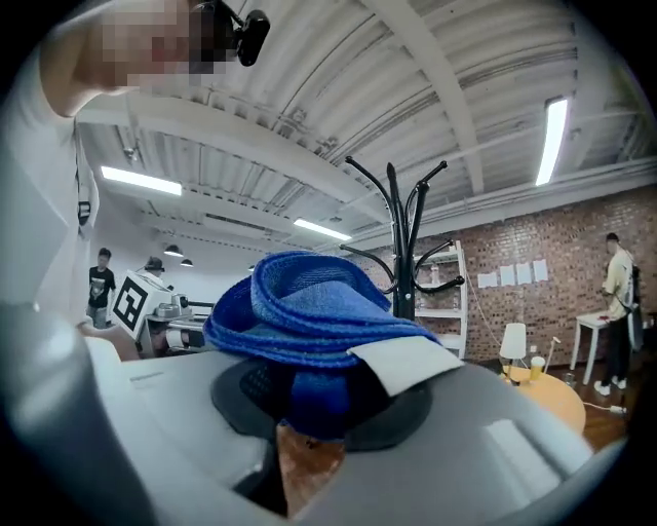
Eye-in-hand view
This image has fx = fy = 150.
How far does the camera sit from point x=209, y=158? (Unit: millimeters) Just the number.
1518
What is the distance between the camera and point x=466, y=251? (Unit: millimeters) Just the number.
1951
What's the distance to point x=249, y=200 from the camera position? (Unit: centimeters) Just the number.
259.1
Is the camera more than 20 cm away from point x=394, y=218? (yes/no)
Yes.
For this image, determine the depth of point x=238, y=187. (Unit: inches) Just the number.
86.2
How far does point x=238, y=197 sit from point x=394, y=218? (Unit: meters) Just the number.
2.920
